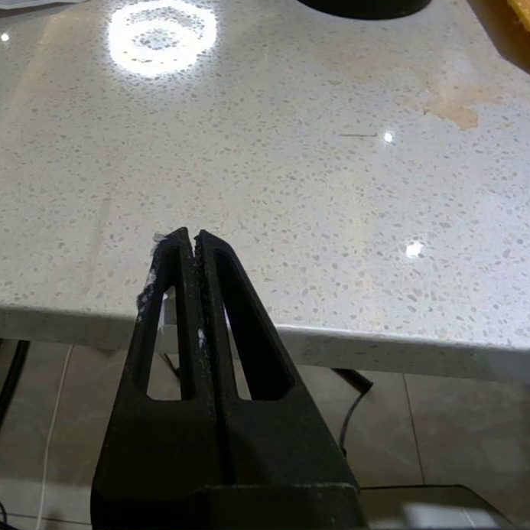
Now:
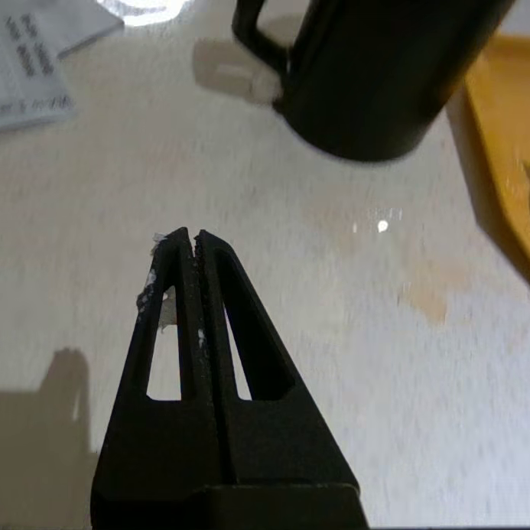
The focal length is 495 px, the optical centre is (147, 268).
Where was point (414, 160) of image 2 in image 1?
[427, 14]
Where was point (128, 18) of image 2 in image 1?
out of view
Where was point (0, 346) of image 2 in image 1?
[12, 159]
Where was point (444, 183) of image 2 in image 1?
[461, 30]
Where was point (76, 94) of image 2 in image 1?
out of view
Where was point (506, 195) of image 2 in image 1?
[528, 15]
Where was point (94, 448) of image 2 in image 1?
[108, 232]
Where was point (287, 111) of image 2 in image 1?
out of view
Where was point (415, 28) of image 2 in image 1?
out of view
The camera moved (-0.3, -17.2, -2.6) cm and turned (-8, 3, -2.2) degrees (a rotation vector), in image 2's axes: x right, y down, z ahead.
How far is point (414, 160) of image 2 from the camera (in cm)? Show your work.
In image 1: (427, 14)
Lens distortion: small
Without the rotation = (427, 14) rotated by (8, -3, 2.2) degrees = (427, -60)
Parallax in y = -60 - 160 = -220 px
Pixels from centre = -60 - 268 = -328 px
Depth = (focal length * move down - pixels from centre * move ahead) / parallax = (495 * (-17.2) - (-328) * (-2.6)) / (-220) = (-8514 - 852.8) / (-220) = -9366.8 / (-220) = 42.6 cm
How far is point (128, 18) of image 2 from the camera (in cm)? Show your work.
In image 1: out of view, so can't triangulate
Estimated depth: about 49.8 cm
